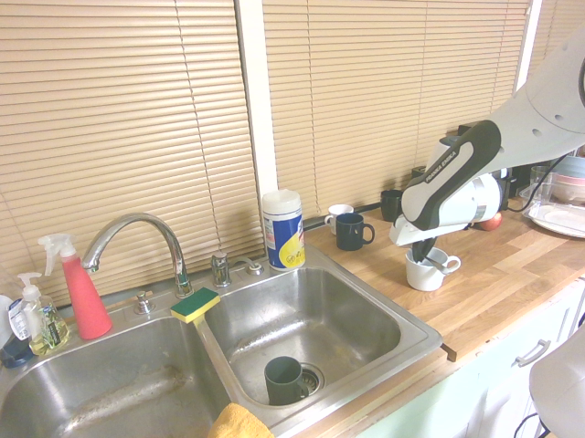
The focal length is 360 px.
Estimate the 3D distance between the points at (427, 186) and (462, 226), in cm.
31.0
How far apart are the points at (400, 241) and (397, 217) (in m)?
0.066
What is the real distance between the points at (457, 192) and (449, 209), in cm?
6.1
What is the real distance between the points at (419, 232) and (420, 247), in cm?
6.9
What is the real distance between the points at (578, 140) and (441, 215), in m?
0.228
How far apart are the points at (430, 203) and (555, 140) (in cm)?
20.3
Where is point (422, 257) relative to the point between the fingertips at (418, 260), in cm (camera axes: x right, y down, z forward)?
0.7, -0.9, -1.5
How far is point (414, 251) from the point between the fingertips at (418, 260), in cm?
3.9
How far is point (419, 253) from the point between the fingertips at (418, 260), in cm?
4.7
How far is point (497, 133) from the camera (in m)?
0.500
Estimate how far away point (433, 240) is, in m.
0.885
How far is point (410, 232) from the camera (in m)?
0.825
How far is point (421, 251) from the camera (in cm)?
89.9
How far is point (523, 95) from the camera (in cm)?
47.8
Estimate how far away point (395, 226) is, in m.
0.820
